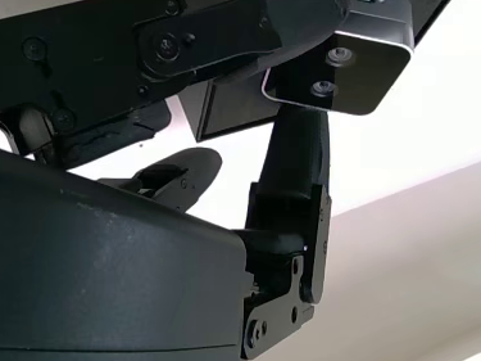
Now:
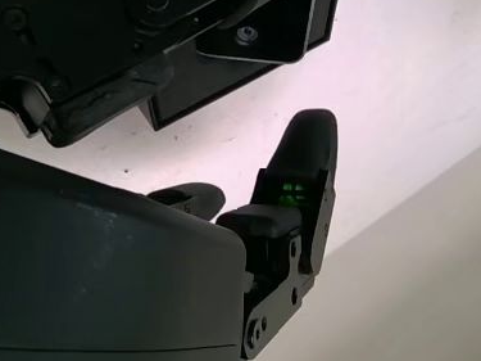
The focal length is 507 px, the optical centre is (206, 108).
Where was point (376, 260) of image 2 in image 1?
[326, 245]
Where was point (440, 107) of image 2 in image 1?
[436, 133]
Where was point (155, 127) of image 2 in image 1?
[200, 137]
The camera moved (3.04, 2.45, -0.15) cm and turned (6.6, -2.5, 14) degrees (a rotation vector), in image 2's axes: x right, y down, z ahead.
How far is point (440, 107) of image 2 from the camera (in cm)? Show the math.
In image 1: (436, 133)
Lens distortion: small
With the camera's turn undone = (436, 133) rotated by (-6.6, 2.5, -14) degrees = (471, 132)
Shift in x = 471 − 440 = 31 px
Pixels from centre = 471 − 206 = 265 px
Depth = (focal length × move right − pixels from centre × move ahead) ÷ shift = (507 × 3.04 − 265 × (-0.15)) ÷ 31 = (1541.28 − (-39.75)) ÷ 31 = 1581.03 ÷ 31 = 51.0 cm
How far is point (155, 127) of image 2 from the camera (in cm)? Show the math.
In image 1: (200, 137)
Lens distortion: small
With the camera's turn undone = (200, 137) rotated by (-6.6, 2.5, -14) degrees = (236, 194)
Shift in x = 236 − 155 = 81 px
Pixels from centre = 236 − 206 = 30 px
Depth = (focal length × move right − pixels from centre × move ahead) ÷ shift = (507 × 3.04 − 30 × (-0.15)) ÷ 81 = (1541.28 − (-4.5)) ÷ 81 = 1545.78 ÷ 81 = 19.1 cm
